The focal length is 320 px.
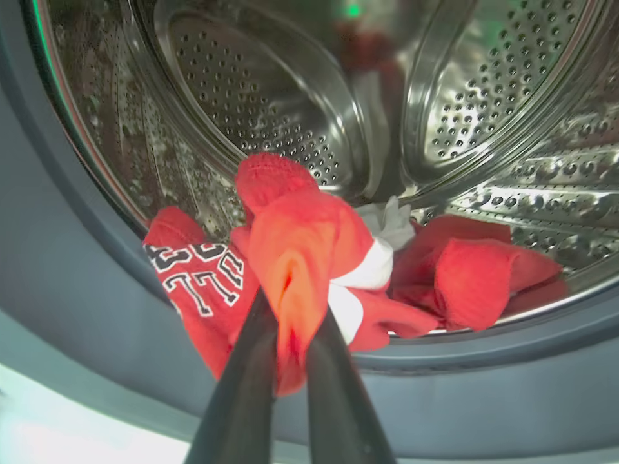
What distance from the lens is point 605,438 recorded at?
0.459 feet

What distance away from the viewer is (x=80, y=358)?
0.121 meters

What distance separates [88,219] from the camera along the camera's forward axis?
15.7 cm

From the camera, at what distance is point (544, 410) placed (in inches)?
6.25

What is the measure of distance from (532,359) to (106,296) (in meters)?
0.233

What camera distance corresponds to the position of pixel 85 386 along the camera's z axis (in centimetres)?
12.5

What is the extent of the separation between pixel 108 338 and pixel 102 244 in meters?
0.051

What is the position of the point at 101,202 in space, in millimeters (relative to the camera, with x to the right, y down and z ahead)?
(-120, -17, 173)

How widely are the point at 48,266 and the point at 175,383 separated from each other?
0.083m

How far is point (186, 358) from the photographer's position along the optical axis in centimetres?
17.1

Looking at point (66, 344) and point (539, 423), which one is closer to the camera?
point (66, 344)

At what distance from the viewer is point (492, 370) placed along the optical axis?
0.184 metres

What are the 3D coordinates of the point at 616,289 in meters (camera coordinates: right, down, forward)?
(0.159, 0.029, 0.163)

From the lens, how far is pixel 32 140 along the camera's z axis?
0.130 meters

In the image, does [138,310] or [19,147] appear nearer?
[19,147]

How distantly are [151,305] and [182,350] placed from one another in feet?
0.104

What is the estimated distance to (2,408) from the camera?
5.74 inches

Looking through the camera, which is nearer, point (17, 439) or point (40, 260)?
point (40, 260)

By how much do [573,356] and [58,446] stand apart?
29.8cm

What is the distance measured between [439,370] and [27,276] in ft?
0.722

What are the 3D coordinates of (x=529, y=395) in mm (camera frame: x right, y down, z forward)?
(118, 88, 167)
